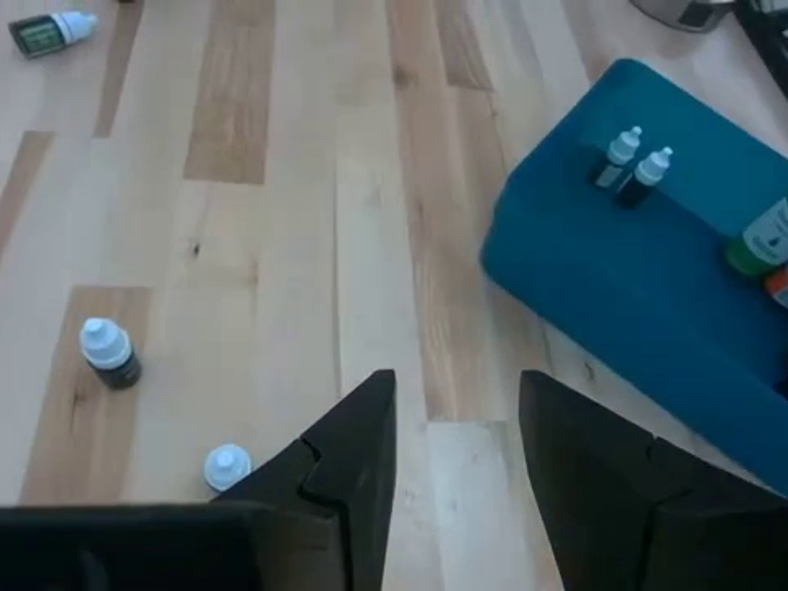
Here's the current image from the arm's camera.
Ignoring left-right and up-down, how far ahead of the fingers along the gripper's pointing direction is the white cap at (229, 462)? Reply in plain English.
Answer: The forward distance from the fingertips along the gripper's axis to the white cap at (229, 462) is 7.0 centimetres.
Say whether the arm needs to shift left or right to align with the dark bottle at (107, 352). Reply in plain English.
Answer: The dark bottle at (107, 352) is positioned to the gripper's left.
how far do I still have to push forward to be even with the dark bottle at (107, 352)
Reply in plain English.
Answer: Depth-wise, along the approach, the dark bottle at (107, 352) lies in front of the fingers by 10.2 centimetres.
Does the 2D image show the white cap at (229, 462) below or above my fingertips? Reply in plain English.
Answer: The white cap at (229, 462) appears below the fingertips in the 2D image.
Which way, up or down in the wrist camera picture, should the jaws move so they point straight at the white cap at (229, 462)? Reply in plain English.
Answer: In the gripper's camera frame, the direction toward the white cap at (229, 462) is down.
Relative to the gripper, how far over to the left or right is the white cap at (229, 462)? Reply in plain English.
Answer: The lateral shift required before the jaws line up with the white cap at (229, 462) is 7.7 centimetres left.
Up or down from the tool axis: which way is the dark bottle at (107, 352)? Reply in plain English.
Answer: To aim directly at the dark bottle at (107, 352), the end effector must shift, in its own frame, down.
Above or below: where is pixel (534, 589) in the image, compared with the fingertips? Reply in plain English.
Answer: Pixel (534, 589) appears below the fingertips in the image.
